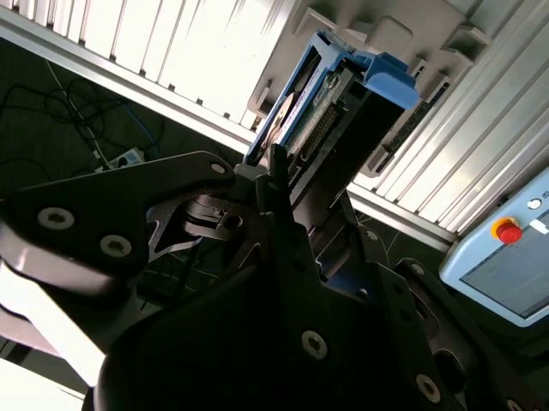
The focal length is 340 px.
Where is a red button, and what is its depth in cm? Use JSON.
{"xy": [509, 233], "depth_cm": 46.9}
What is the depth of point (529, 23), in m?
0.39
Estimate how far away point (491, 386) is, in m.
0.09
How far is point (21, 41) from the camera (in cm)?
41.9
